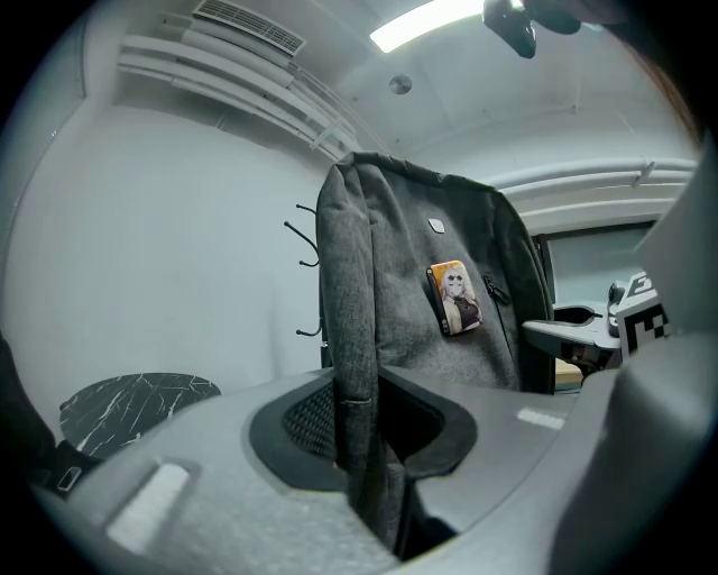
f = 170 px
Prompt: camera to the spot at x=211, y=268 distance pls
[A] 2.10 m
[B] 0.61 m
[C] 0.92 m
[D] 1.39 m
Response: C

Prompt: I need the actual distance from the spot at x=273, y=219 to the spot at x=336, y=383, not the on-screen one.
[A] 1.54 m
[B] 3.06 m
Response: A

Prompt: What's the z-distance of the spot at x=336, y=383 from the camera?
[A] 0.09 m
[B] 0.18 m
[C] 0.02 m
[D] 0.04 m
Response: A

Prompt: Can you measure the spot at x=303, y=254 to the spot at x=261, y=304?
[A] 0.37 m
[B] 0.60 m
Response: B

